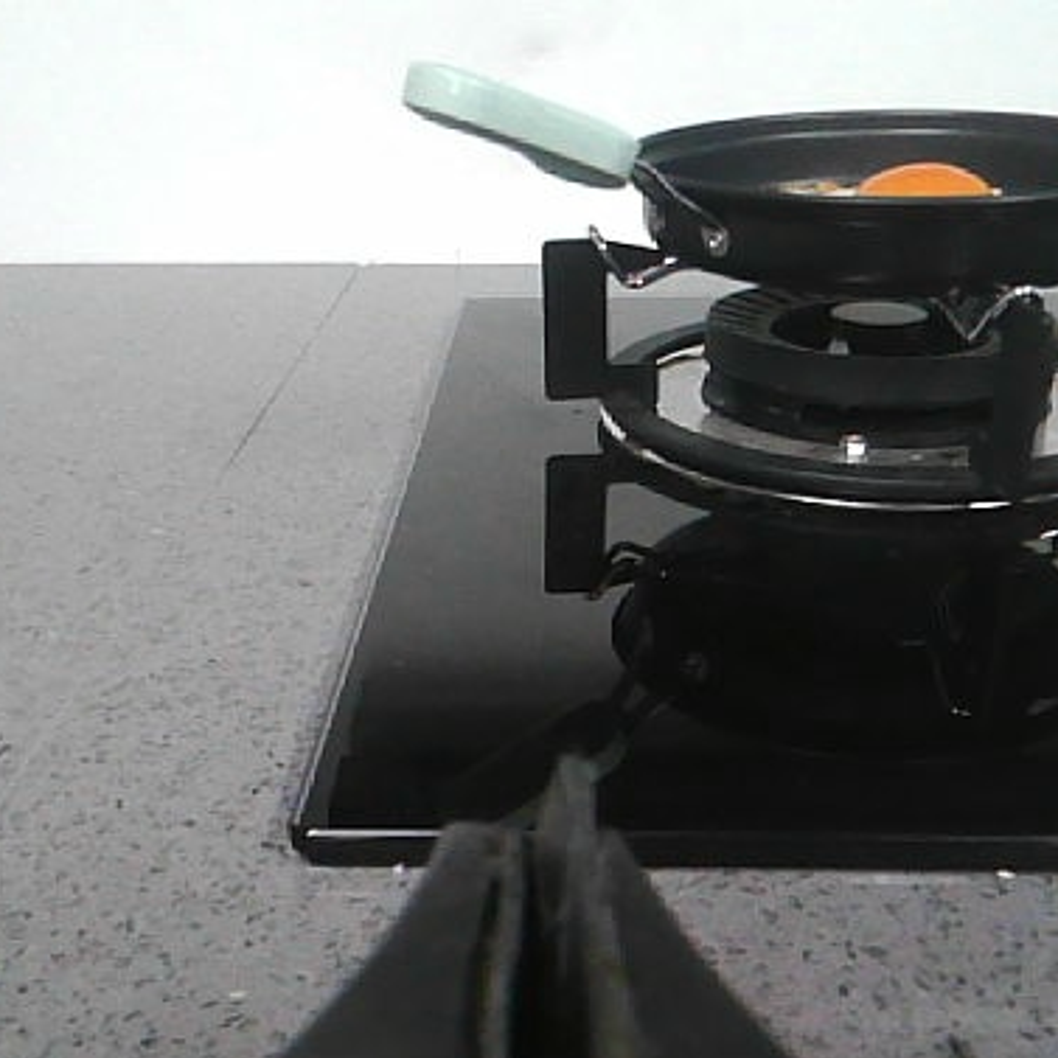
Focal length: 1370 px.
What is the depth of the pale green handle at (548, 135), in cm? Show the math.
Physical size ~ 6.2 cm
Opposite edges: (404, 82), (633, 167)
Size in pixels = sqrt((633 - 404)**2 + (167 - 82)**2) = 244 px
Distance = focal length * physical size / size in pixels = 1370 * 6.2 / 244 = 34.8 cm
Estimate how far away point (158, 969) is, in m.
0.22
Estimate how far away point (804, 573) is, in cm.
34.8
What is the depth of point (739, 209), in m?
0.36
